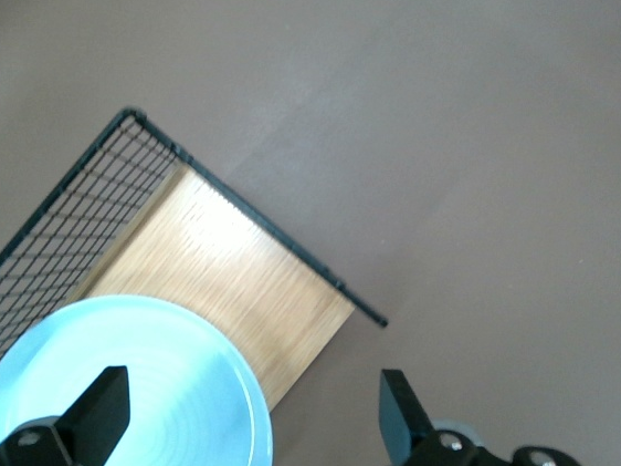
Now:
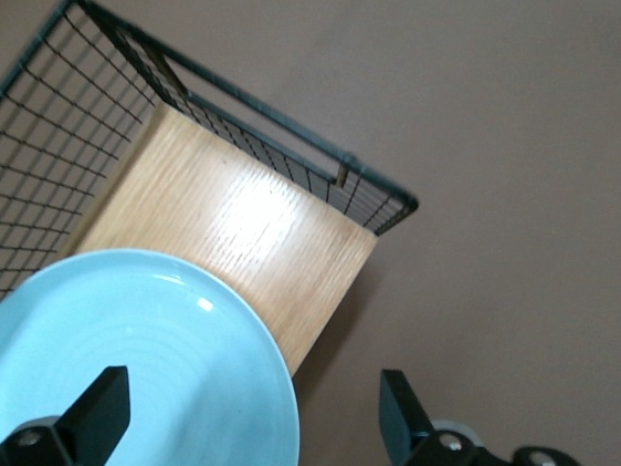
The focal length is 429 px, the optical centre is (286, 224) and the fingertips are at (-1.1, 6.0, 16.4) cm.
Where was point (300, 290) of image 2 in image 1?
[284, 342]
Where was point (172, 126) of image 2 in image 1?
[190, 182]
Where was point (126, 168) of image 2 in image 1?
[146, 217]
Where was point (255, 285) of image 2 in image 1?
[247, 334]
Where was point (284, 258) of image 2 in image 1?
[274, 314]
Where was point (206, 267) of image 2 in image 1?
[205, 315]
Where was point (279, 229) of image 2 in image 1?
[272, 288]
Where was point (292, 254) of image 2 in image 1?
[281, 311]
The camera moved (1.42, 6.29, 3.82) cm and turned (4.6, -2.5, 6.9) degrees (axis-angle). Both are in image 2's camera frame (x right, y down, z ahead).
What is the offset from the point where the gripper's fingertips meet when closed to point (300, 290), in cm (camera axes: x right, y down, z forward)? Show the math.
Match in image 1: (284, 342)
Lens distortion: small
Corrected for the turn = (284, 342) rotated by (-4.6, 2.5, -6.9) degrees = (320, 378)
Disparity in y = 378 − 290 = 88 px
Pixels from centre = 378 − 224 = 154 px
Depth = (focal length × move down − pixels from centre × move ahead) / disparity = (429 × 6.29 − 154 × 3.82) / 88 = (2698.41 − 588.28) / 88 = 2110.13 / 88 = 24.0 cm
Right of the camera = (x − centre x) × depth / focal length = (300 − 286) × 24.0 / 429 = 0.8 cm
Down from the camera = (y − centre y) × depth / focal length = (290 − 224) × 24.0 / 429 = 3.7 cm
Offset = (right, down, depth) − fingertips = (0.8, 3.7, 24.0) − (-1.1, 6.0, 16.4) = (1.9, -2.3, 7.6) cm
Would closing now pinch that exact spot? no
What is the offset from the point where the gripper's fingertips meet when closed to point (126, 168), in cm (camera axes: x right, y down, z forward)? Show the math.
Match in image 1: (146, 217)
Lens distortion: small
Corrected for the turn = (146, 217) rotated by (-4.6, 2.5, -6.9) degrees = (168, 267)
Disparity in y = 267 − 168 = 99 px
Pixels from centre = 267 − 224 = 43 px
Depth = (focal length × move down − pixels from centre × move ahead) / disparity = (429 × 6.29 − 43 × 3.82) / 99 = (2698.41 − 164.26) / 99 = 2534.15 / 99 = 25.6 cm
Right of the camera = (x − centre x) × depth / focal length = (126 − 286) × 25.6 / 429 = -9.5 cm
Down from the camera = (y − centre y) × depth / focal length = (168 − 224) × 25.6 / 429 = -3.3 cm
Offset = (right, down, depth) − fingertips = (-9.5, -3.3, 25.6) − (-1.1, 6.0, 16.4) = (-8.4, -9.3, 9.2) cm
Would closing now pinch that exact spot? no
